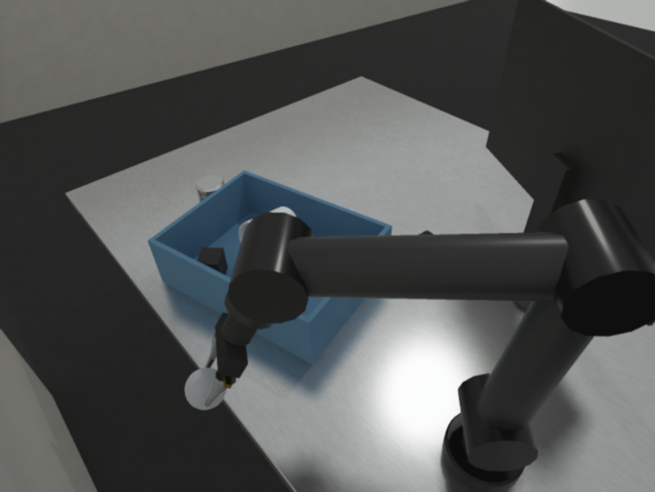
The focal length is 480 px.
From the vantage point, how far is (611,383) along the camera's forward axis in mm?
845

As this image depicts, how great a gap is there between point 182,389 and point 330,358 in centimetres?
95.5

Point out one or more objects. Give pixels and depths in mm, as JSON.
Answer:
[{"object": "ball", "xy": [202, 389], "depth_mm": 647}]

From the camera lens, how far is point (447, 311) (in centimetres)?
97.5

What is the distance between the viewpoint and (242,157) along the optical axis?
1.427m

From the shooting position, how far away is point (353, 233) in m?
1.056

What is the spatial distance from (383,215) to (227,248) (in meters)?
0.394

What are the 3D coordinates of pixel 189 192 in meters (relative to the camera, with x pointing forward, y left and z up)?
(1.304, 0.374, 0.145)

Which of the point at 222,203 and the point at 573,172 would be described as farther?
the point at 222,203

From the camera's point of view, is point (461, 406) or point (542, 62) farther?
point (542, 62)

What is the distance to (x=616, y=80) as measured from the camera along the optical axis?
732mm

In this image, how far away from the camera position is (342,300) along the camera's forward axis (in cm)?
90.3

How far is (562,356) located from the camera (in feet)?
1.706

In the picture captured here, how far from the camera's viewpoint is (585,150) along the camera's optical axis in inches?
32.39

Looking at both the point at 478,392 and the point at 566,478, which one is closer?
the point at 478,392

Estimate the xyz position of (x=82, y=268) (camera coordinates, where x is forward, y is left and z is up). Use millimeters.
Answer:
(2115, 1078, -99)

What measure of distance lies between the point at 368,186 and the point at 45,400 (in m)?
1.155

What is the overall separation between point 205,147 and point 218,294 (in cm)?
68.9
